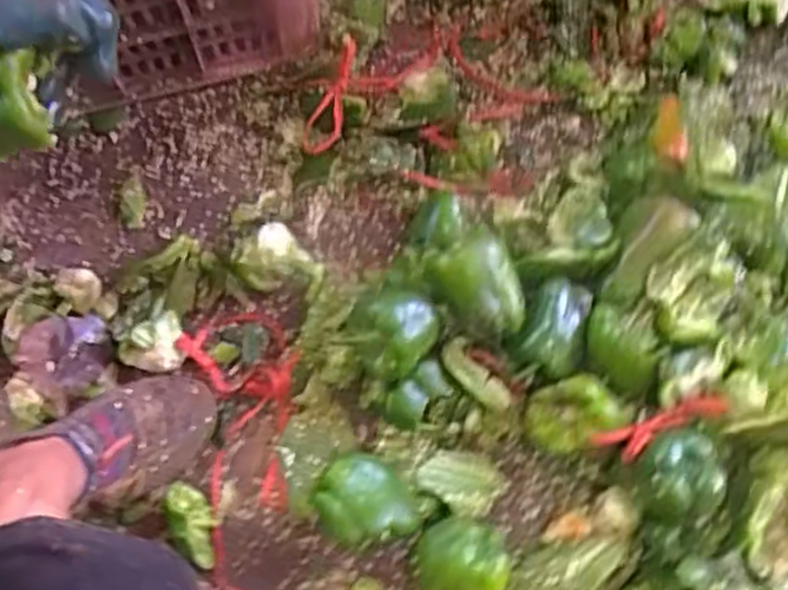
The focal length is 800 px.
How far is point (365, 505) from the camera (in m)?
0.638
